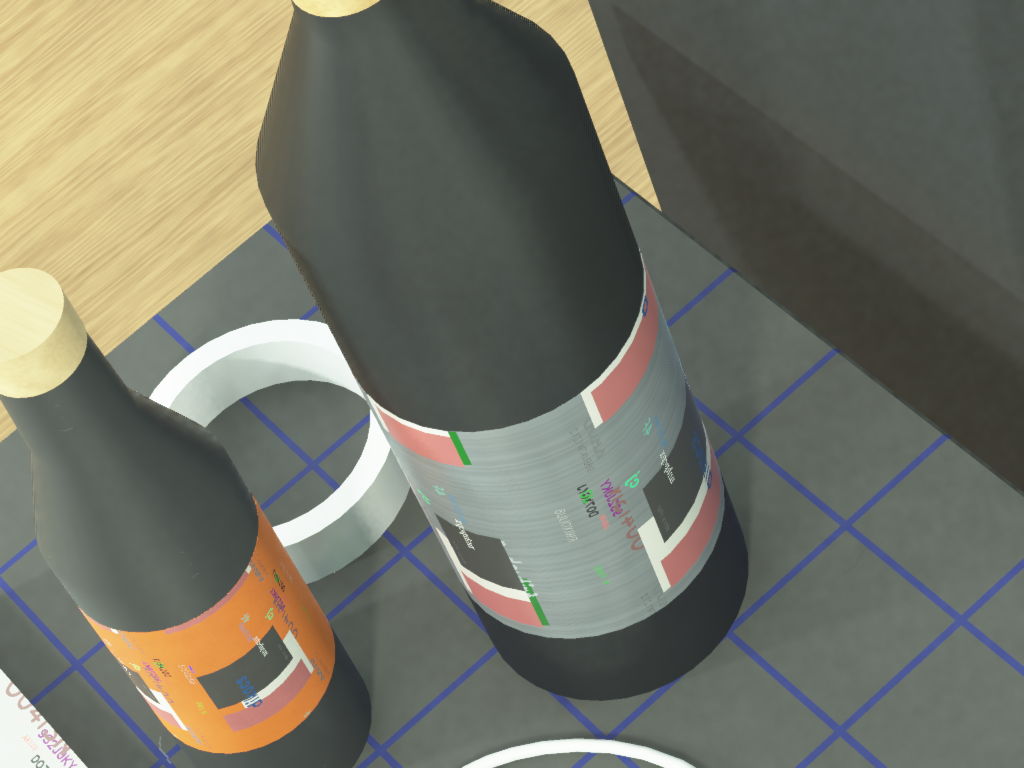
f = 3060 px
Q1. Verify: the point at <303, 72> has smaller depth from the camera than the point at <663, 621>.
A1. yep

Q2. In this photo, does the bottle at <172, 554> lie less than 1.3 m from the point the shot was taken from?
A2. yep

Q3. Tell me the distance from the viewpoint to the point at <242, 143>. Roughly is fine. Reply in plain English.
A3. I'd estimate 1.96 m.

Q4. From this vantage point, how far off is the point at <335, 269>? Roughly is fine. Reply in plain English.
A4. About 0.78 m from the camera.

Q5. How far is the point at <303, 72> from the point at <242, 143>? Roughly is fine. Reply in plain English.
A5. Just about 1.21 m.

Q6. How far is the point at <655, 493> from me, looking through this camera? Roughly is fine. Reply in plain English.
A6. It's 0.89 m away.

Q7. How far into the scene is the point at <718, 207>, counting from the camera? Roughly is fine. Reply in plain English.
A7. Roughly 1.21 m.

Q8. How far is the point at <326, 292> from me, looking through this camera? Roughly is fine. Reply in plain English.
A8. Roughly 0.80 m from the viewpoint.

